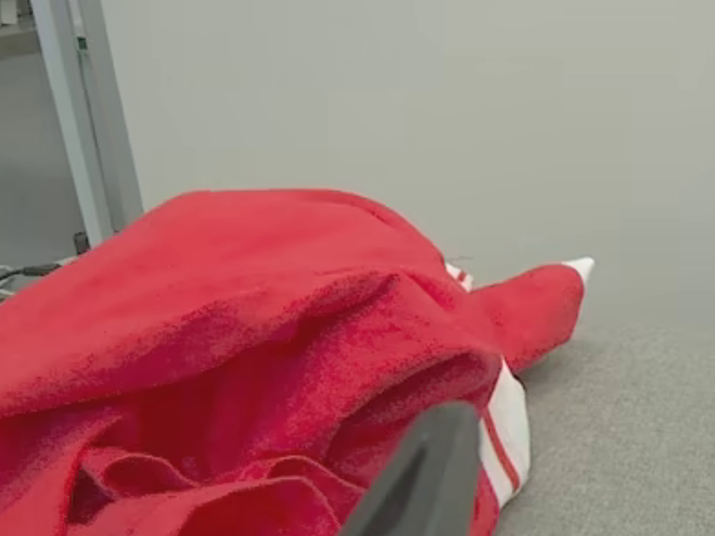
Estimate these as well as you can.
**Could you estimate how far the point at (412, 180) is from the camera?**
Close to 84.6 centimeters.

**Tell me how much more distant the point at (547, 169) is than the garment at (150, 471).**
It's 51.5 centimeters farther away.

**Could you estimate how far the point at (595, 516) is from the camera?**
Approximately 30.4 centimeters.

**The point at (606, 319) vs the point at (602, 150): is the first one nearer the camera?**
Yes.

**Is the point at (452, 432) more than 20 centimeters from where the picture was taken?**
No.

**How much distance lies between the point at (547, 169) and the garment at (150, 471), point to point?**
Roughly 57.3 centimeters.

**How far away does the point at (439, 438) sit from the point where this was shot?**
9.7 centimeters from the camera.

**How far is the point at (452, 432) from the point at (606, 319)?**
My estimate is 38.7 centimeters.

